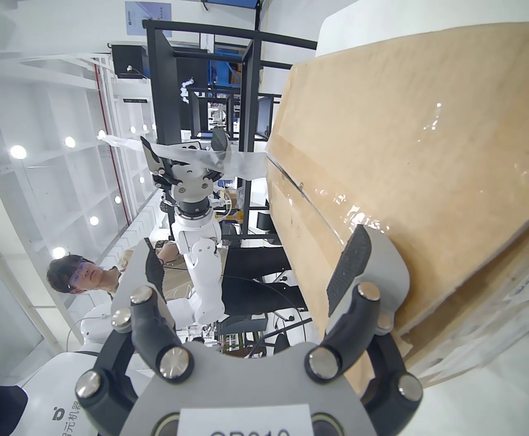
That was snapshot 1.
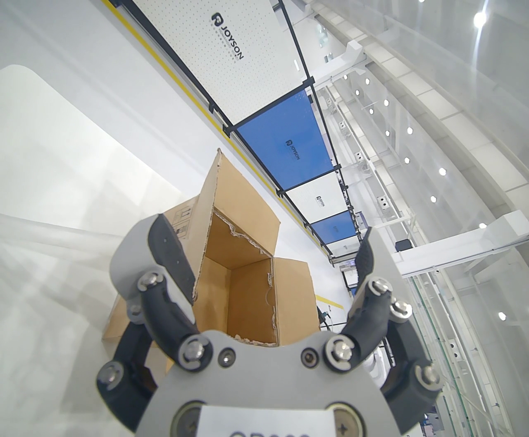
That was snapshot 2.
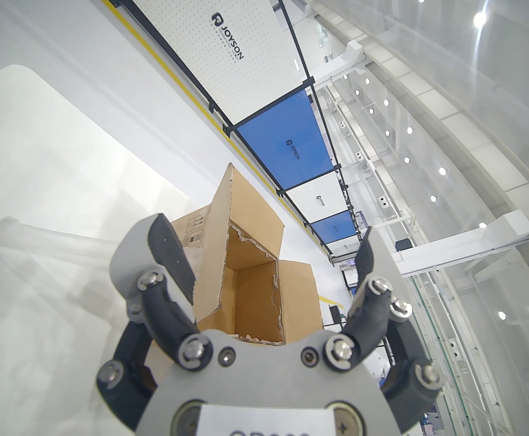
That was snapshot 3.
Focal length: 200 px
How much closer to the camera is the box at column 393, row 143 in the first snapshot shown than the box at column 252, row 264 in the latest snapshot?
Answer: 52.7 centimetres
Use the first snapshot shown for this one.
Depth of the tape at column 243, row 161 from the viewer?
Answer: 33.4 centimetres
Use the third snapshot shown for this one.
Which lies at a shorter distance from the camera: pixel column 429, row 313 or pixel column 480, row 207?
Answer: pixel column 480, row 207
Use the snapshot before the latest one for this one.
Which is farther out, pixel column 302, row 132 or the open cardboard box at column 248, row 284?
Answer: pixel column 302, row 132
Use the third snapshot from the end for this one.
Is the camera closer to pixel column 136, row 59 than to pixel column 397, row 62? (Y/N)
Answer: N
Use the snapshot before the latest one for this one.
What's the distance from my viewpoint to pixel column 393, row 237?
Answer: 575.4 centimetres
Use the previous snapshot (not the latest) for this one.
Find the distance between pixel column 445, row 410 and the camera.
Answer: 461.9 centimetres
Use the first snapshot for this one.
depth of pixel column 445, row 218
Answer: 7.0 centimetres
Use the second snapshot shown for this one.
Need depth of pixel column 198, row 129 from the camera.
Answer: 184.3 centimetres
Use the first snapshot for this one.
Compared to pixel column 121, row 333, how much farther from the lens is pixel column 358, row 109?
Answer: 4.7 centimetres
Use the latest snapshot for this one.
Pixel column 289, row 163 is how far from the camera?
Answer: 283.2 centimetres
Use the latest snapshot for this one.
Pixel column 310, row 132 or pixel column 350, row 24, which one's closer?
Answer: pixel column 310, row 132
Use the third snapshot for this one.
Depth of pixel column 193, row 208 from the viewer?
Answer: 58.9 centimetres
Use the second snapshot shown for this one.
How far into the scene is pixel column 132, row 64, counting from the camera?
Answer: 136.2 centimetres
